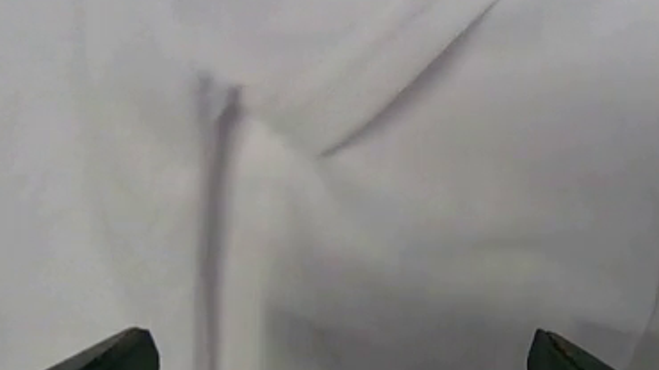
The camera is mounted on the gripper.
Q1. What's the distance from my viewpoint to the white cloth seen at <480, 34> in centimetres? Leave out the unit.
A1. 17.3

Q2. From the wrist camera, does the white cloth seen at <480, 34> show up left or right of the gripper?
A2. right

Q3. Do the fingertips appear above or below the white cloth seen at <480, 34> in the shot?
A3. below

